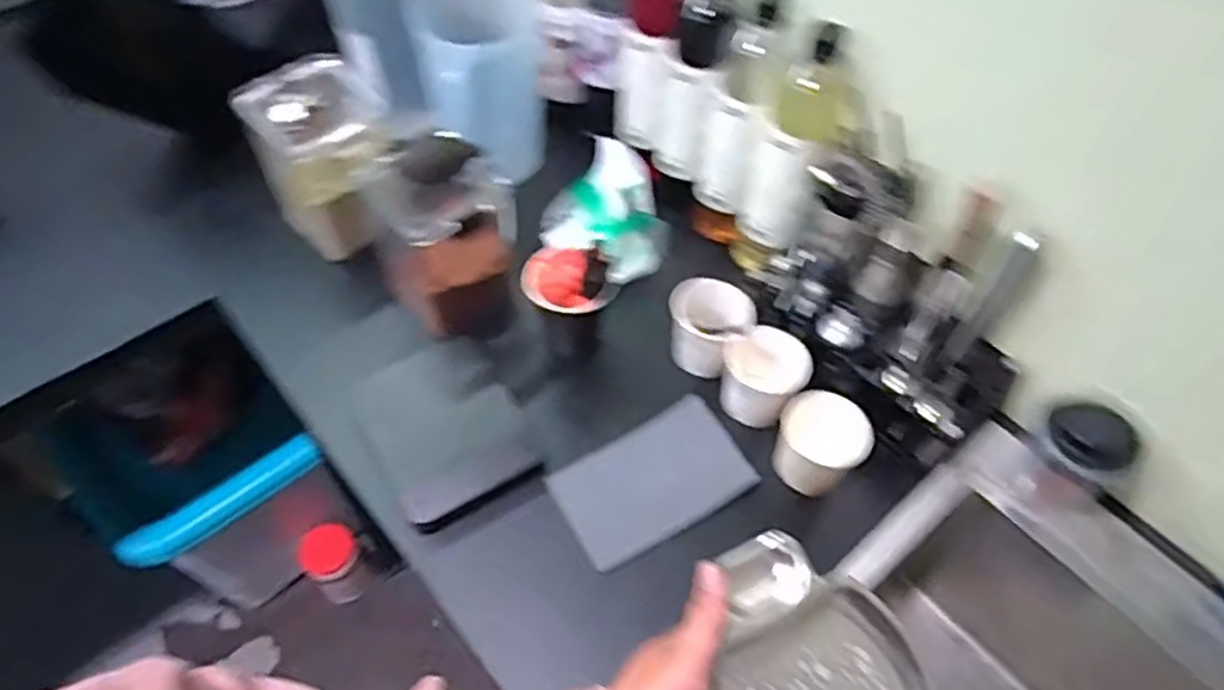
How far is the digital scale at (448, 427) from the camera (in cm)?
70.6
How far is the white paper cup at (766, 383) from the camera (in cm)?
71.9
